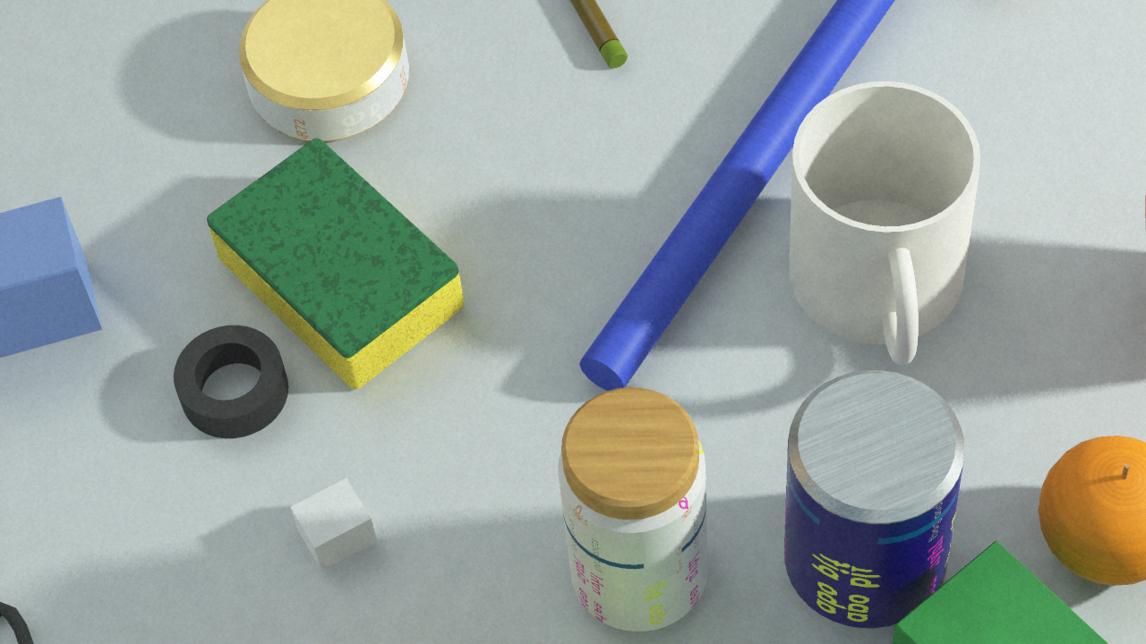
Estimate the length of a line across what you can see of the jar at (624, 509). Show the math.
Real size: about 6.0 cm
Edges: (563, 512), (705, 506)
Apparent size = sqrt((705 - 563)^2 + (512 - 506)^2) = 142 px
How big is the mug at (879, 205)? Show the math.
Real size: about 12.6 cm
Edges: (860, 341), (897, 82)
Apparent size = sqrt((897 - 860)^2 + (341 - 82)^2) = 262 px
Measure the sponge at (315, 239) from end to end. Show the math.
Real size: about 11.6 cm
Edges: (255, 180), (419, 341)
Apparent size = sqrt((419 - 255)^2 + (341 - 180)^2) = 230 px
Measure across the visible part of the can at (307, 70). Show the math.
Real size: about 8.5 cm
Edges: (242, 70), (408, 70)
Apparent size = 408 - 242 = 166 px
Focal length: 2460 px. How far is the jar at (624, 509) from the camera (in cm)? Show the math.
Depth = focal length * real size / apparent size = 2460 * 6.0 / 142 = 103.9 cm
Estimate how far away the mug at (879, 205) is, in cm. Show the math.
Depth = focal length * real size / apparent size = 2460 * 12.6 / 262 = 118.3 cm
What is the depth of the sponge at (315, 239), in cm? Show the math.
Depth = focal length * real size / apparent size = 2460 * 11.6 / 230 = 124.1 cm
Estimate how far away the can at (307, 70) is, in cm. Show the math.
Depth = focal length * real size / apparent size = 2460 * 8.5 / 166 = 126.0 cm
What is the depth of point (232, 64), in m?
1.302
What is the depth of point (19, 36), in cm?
132.0
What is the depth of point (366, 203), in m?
1.204
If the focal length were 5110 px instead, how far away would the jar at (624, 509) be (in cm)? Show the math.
Depth = focal length * real size / apparent size = 5110 * 6.0 / 142 = 215.9 cm
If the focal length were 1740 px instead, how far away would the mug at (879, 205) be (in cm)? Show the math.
Depth = focal length * real size / apparent size = 1740 * 12.6 / 262 = 83.7 cm
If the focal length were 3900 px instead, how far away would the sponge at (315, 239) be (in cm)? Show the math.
Depth = focal length * real size / apparent size = 3900 * 11.6 / 230 = 196.7 cm
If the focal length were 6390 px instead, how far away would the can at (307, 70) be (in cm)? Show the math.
Depth = focal length * real size / apparent size = 6390 * 8.5 / 166 = 327.2 cm
